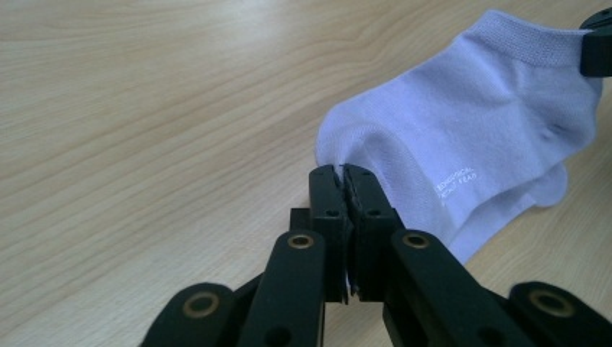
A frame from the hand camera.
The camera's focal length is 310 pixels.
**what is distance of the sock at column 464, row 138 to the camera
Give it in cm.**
~16.0 cm

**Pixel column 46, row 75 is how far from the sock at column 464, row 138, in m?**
~0.248 m

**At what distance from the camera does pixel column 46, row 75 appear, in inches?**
~7.6 in

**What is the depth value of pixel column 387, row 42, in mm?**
~262 mm

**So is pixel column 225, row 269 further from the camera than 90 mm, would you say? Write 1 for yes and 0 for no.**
1

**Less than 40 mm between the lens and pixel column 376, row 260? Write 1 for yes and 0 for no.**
0

